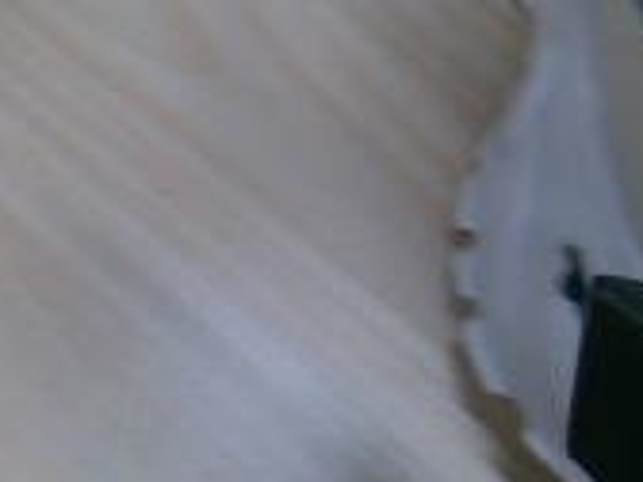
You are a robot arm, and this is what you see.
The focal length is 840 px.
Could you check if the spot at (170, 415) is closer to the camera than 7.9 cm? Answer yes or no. no
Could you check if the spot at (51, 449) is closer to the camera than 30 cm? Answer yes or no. yes
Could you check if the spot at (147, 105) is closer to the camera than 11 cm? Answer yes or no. no
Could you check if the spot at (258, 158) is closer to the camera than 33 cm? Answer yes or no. yes
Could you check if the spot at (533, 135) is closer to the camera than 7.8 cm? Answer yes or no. no
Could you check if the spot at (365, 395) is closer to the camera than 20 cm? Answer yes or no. yes
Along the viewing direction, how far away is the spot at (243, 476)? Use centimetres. 13.8 cm
